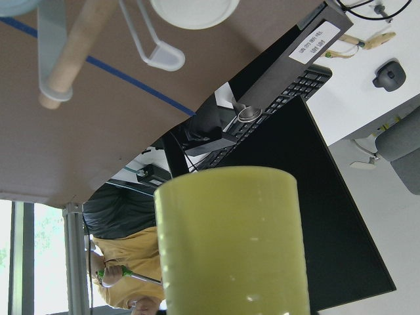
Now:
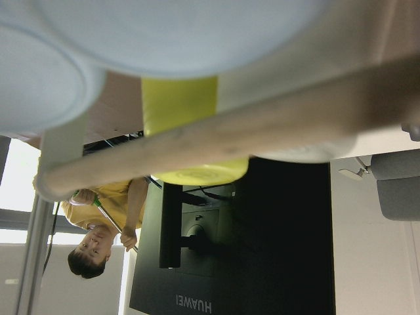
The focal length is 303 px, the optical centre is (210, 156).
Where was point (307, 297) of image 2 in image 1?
[337, 230]
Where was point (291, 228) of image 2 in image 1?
[299, 180]
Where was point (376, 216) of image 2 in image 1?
[406, 198]
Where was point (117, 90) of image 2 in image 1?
[109, 109]
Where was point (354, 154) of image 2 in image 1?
[348, 131]
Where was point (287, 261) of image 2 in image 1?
[308, 209]
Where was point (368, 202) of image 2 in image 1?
[393, 188]
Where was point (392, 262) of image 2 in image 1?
out of view
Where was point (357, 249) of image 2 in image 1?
[403, 238]
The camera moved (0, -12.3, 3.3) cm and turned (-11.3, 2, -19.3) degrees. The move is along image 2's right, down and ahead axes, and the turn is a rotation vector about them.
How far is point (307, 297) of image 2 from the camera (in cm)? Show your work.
Match in image 1: (337, 230)
Lens distortion: small
Corrected for the turn = (337, 230) rotated by (11.3, -2, 19.3) degrees = (300, 203)
Parallax in y = 203 - 297 = -94 px
Pixels from centre = 203 - 156 = 47 px
Depth = (focal length × move down - pixels from centre × move ahead) / parallax = (303 × (-12.3) - 47 × 3.3) / (-94) = (-3726.9 - 155.1) / (-94) = -3882 / (-94) = 41.3 cm
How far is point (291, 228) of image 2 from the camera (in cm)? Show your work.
Match in image 1: (299, 180)
Lens distortion: small
Corrected for the turn = (299, 180) rotated by (11.3, -2, 19.3) degrees = (285, 147)
Parallax in y = 147 - 228 = -81 px
Pixels from centre = 147 - 156 = -9 px
Depth = (focal length × move down - pixels from centre × move ahead) / parallax = (303 × (-12.3) - (-9) × 3.3) / (-81) = (-3726.9 - (-29.7)) / (-81) = -3697.2 / (-81) = 45.6 cm
